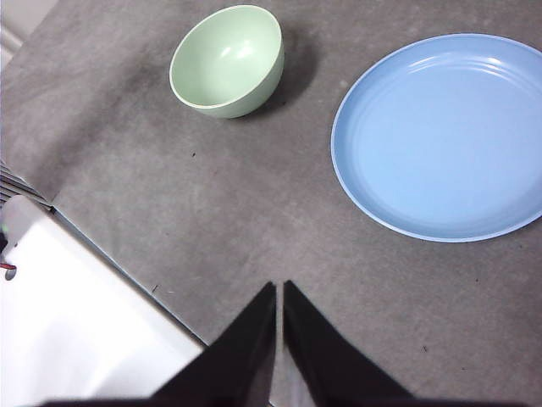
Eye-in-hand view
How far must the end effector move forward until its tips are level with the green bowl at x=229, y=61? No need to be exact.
16 in.
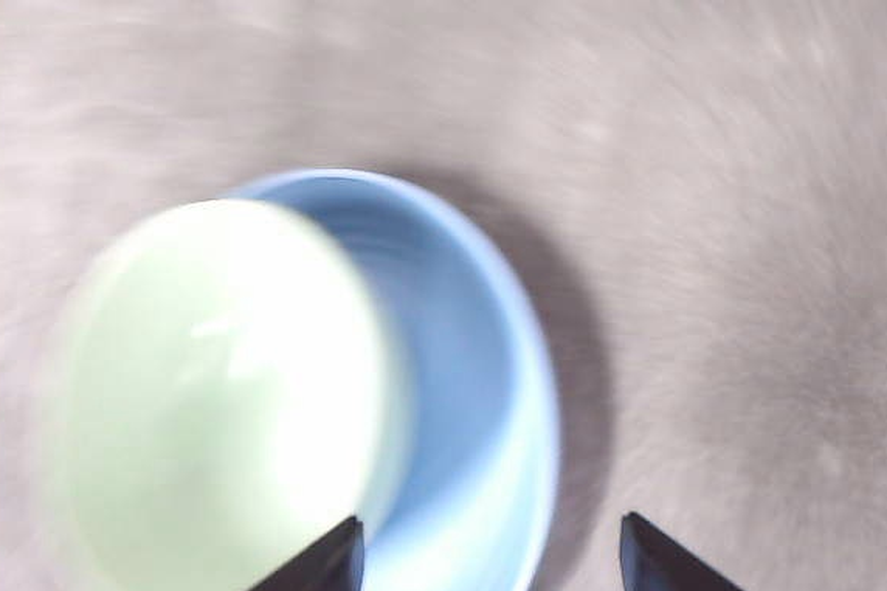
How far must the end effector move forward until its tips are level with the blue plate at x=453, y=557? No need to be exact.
3 in.
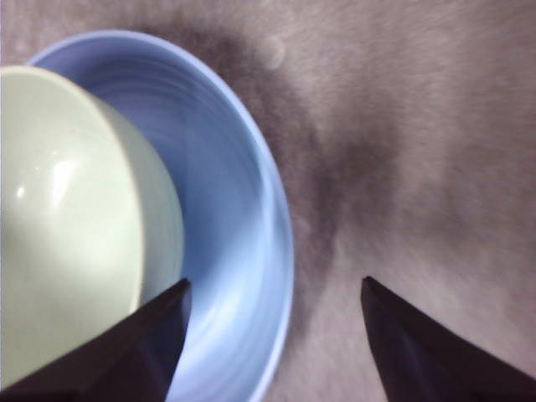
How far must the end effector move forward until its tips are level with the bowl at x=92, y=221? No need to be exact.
3 in.
